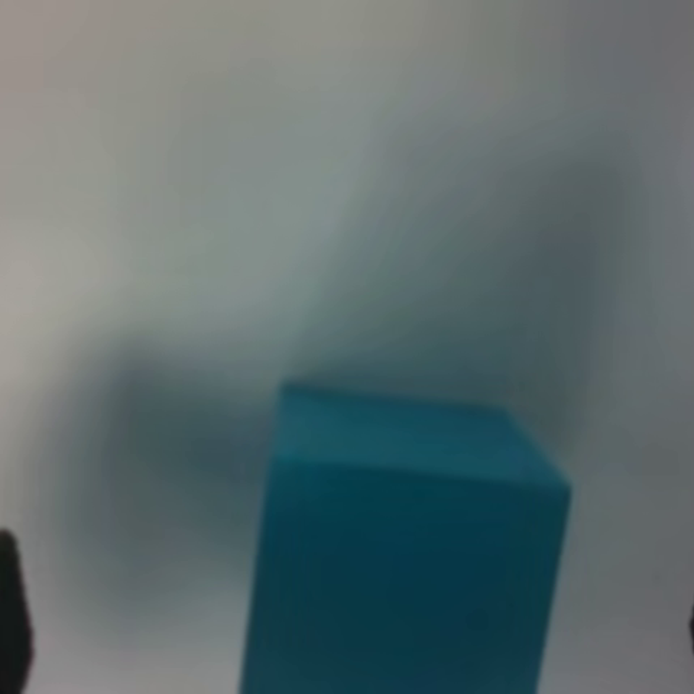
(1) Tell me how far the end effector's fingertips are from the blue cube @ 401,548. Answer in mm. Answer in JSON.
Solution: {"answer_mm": 16}
